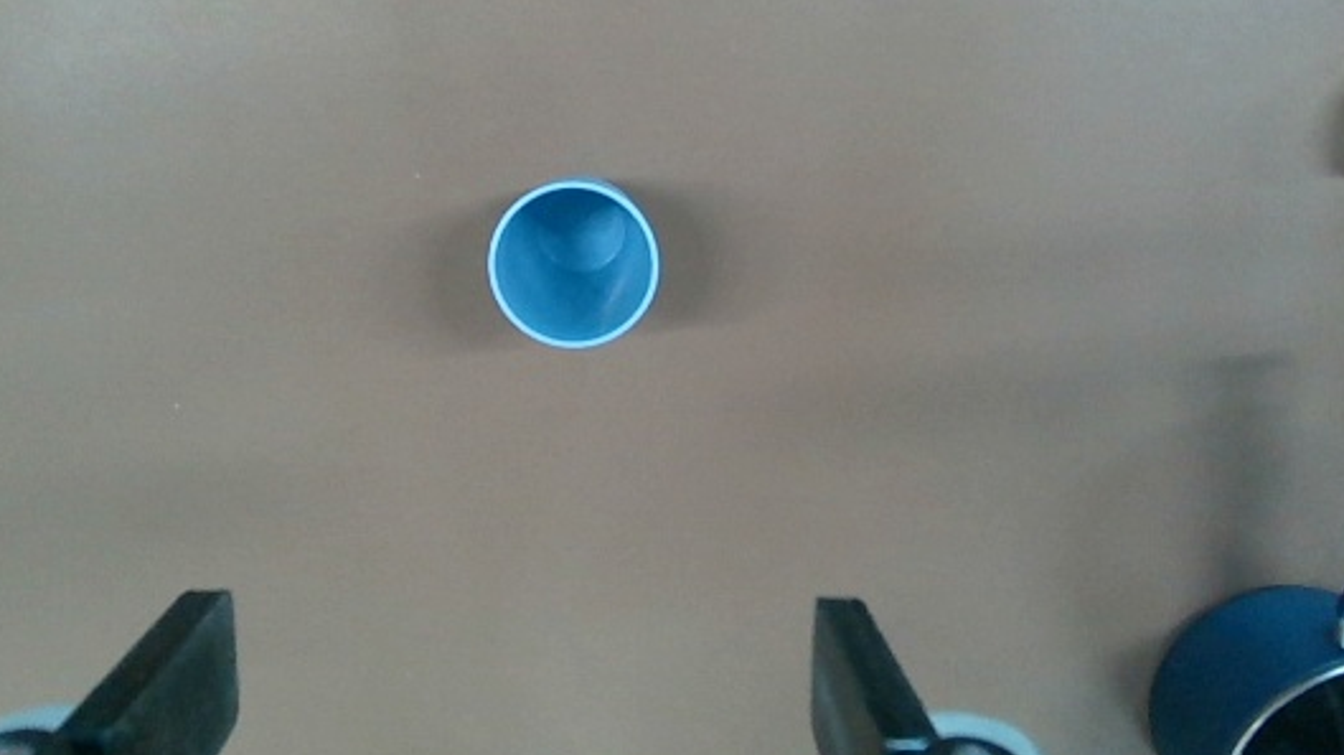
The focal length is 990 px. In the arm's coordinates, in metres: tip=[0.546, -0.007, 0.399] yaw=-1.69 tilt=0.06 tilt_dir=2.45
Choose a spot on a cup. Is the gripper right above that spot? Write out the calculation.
Cup: at (572, 247)
Where the gripper would land: (594, 253)
Offset right in the picture ≈ -0.012 m
Offset up in the picture ≈ 0.004 m
Picture right, in the arm's axes = (cos(yaw), sin(yaw)) = (cos(-1.69), sin(-1.69)) = (-0.119, -0.993)
Picture up, in the arm's axes = (-sin(yaw), cos(yaw)) = (0.993, -0.119)
Move = offset right × picture right + offset up × picture up = -0.012 × (-0.119, -0.993) + 0.004 × (0.993, -0.119) = (0.005, 0.011) m
New position = tip + move = (0.546, -0.007) + (0.005, 0.011) = (0.551, 0.004) m
Length of the move = √(0.005² + 0.011²) = 0.012 m
Lined up (within 0.02 m)? 0.012 < 0.02, so yes
